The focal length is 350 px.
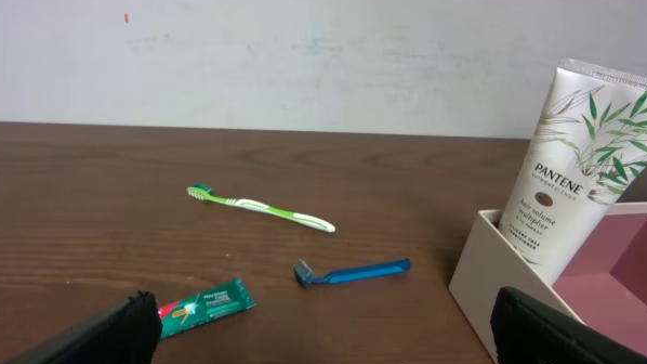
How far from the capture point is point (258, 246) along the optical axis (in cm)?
36.2

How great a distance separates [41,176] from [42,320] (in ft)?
0.804

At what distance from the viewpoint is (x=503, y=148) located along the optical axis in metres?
0.640

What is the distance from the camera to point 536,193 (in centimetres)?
24.6

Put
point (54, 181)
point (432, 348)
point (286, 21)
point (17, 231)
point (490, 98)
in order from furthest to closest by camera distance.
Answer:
1. point (490, 98)
2. point (286, 21)
3. point (54, 181)
4. point (17, 231)
5. point (432, 348)

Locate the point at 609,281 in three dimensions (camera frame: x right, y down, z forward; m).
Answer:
(0.296, 0.103, 0.364)

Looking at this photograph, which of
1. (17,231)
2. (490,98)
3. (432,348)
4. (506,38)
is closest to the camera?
(432,348)

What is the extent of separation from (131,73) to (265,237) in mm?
370

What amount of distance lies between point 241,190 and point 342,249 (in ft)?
0.523

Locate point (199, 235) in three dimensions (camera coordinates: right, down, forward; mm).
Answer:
(-131, 57, 369)

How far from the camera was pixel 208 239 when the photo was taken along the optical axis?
36.3 centimetres

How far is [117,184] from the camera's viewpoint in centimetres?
43.4

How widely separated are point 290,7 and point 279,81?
0.113m

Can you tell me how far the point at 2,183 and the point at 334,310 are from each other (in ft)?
1.400

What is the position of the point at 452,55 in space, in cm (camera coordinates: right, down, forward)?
(21.5, -21.0, 58.7)

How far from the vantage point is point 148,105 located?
0.570m

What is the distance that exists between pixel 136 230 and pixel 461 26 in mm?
552

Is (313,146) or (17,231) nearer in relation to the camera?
(17,231)

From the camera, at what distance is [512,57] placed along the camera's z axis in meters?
0.603

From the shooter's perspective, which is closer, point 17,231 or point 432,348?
point 432,348

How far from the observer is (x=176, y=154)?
0.516m

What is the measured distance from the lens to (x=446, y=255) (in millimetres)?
378
